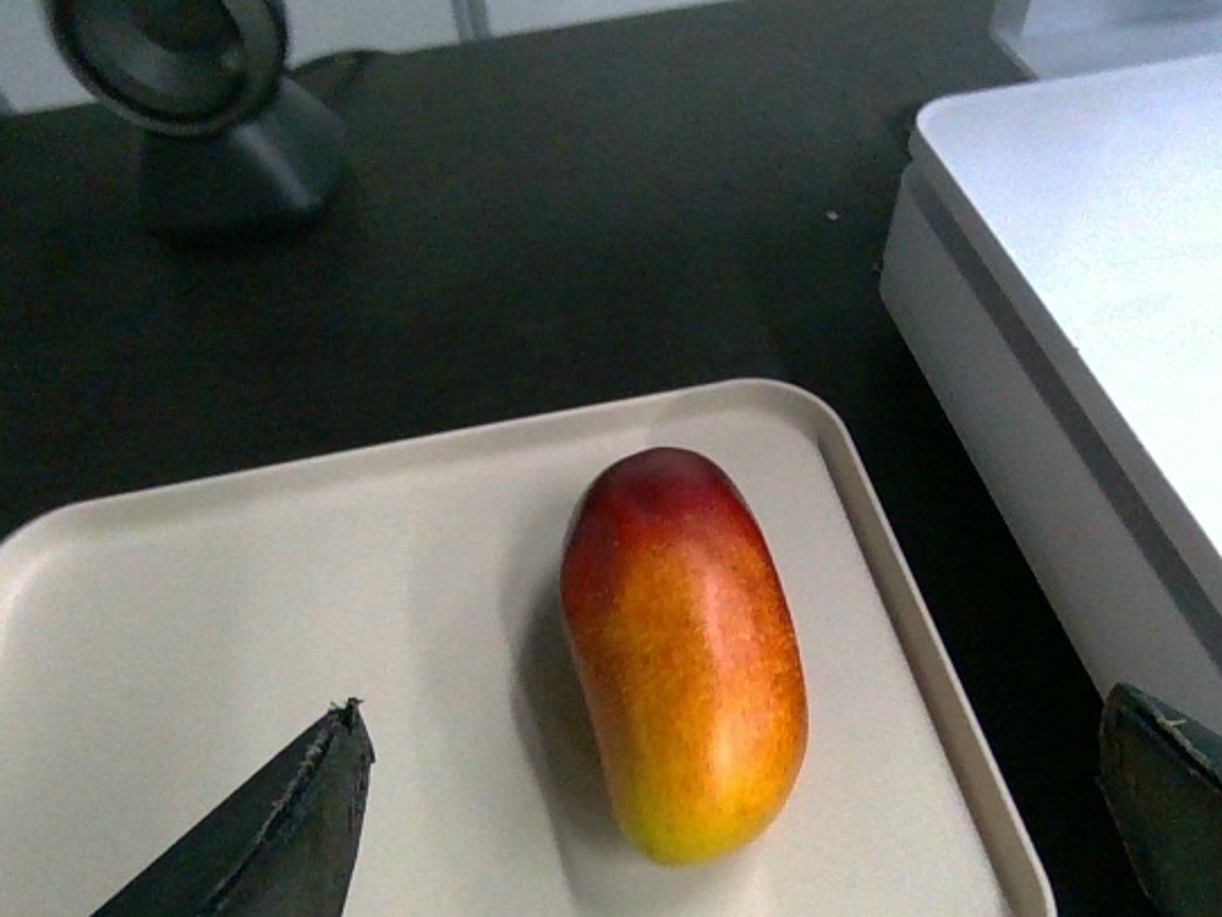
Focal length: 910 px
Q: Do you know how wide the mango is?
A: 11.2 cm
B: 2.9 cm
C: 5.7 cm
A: C
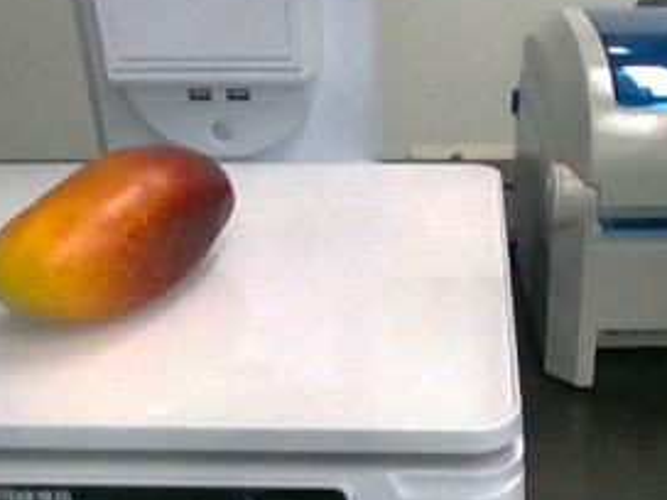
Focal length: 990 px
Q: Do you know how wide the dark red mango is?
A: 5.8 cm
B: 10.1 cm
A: A
